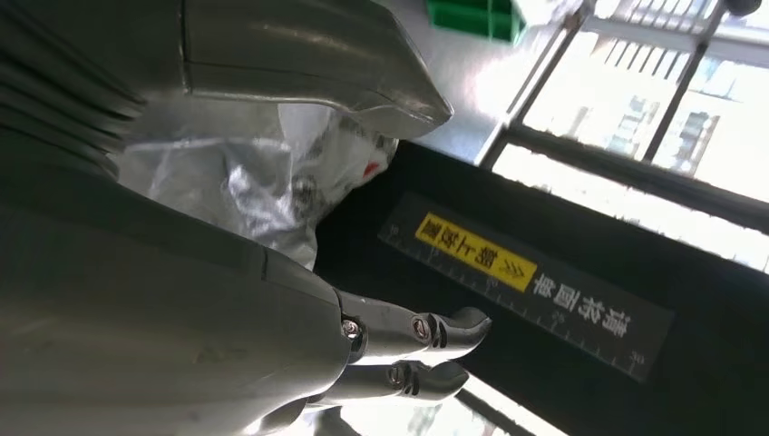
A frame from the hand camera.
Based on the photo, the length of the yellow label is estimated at 3.5 inches.
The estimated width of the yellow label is 0.9 inches.
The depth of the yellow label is 11.1 inches.
